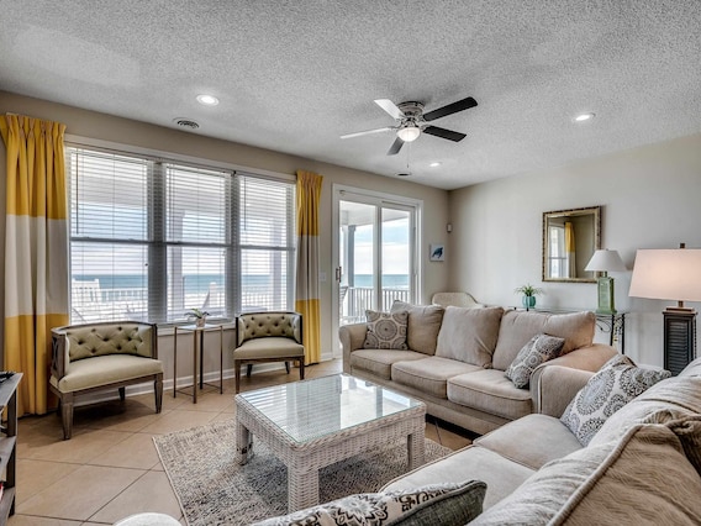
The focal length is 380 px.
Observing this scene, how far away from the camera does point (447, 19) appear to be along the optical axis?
82.1 inches

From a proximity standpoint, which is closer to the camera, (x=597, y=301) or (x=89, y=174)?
(x=89, y=174)

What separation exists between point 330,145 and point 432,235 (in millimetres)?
2638

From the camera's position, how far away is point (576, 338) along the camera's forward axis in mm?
2653

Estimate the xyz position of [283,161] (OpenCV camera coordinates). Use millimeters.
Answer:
(-816, -1232, 4540)

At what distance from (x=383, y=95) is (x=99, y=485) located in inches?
124

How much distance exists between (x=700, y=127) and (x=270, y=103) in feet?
13.4

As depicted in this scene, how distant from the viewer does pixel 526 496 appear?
60 centimetres

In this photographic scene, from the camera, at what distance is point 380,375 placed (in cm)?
327

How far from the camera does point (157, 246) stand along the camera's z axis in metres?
3.70

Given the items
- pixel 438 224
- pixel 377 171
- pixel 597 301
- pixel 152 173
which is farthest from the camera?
pixel 438 224

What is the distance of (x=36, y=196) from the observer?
3.02m

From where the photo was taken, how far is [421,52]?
2393 mm

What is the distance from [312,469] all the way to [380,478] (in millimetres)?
598

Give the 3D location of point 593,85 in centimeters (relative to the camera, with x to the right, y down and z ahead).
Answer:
(180, -132, 283)

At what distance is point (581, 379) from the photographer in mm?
1895

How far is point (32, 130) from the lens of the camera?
9.86 feet

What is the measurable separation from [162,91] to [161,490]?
2.78m

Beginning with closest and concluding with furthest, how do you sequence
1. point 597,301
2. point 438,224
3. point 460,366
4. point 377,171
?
1. point 460,366
2. point 597,301
3. point 377,171
4. point 438,224

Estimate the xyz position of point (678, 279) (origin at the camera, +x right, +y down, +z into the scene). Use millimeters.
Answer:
(2143, 109, 2493)

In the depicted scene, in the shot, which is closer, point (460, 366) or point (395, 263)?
point (460, 366)

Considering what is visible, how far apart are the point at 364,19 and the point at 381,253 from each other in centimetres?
372

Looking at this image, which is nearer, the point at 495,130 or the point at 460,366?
the point at 460,366
